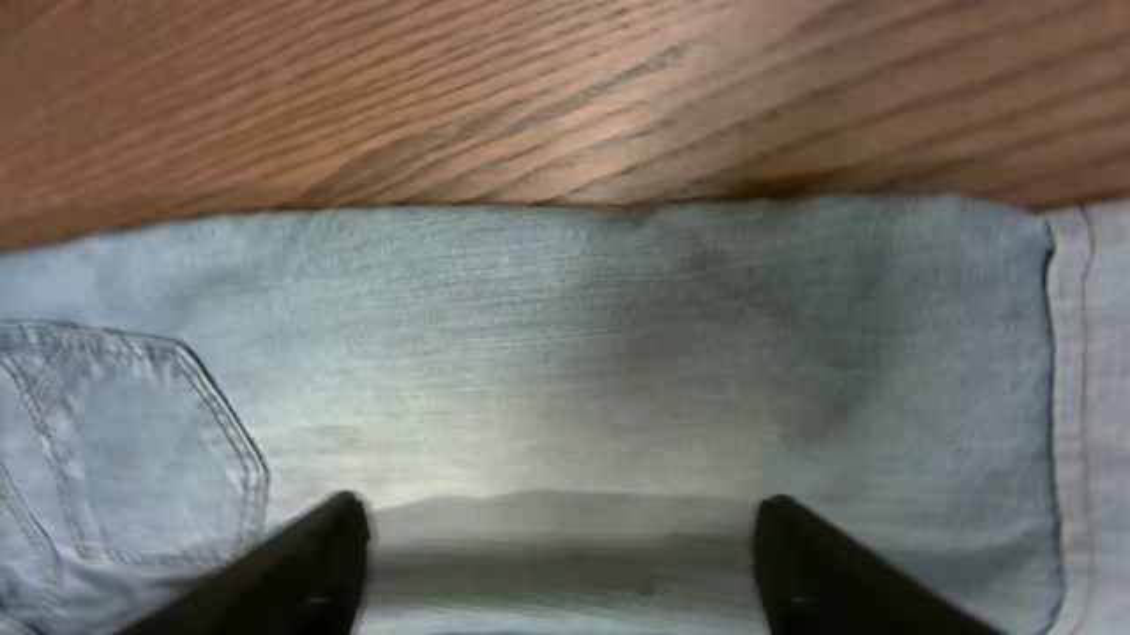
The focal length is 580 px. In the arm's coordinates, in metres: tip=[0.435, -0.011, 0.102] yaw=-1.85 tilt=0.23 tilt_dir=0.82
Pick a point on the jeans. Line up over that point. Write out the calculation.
Jeans: at (571, 376)
Going straight down, the gripper lands at: (627, 317)
Gap right in the image ≈ -0.019 m
Gap up in the image ≈ -0.024 m
Image right, in the arm's axes = (cos(yaw), sin(yaw)) = (cos(-1.85), sin(-1.85)) = (-0.276, -0.961)
Image up, in the arm's axes = (-sin(yaw), cos(yaw)) = (0.961, -0.276)
Move = gap right · image right + gap up · image up = -0.019 · (-0.276, -0.961) + (-0.024) · (0.961, -0.276) = (-0.018, 0.025) m
Target = tip + move = (0.435, -0.011) + (-0.018, 0.025) = (0.417, 0.014) m
Length of the move = √((-0.018)² + 0.025²) = 0.031 m
Lined up before moving (within 0.02 m)? 0.031 ≥ 0.02, so no
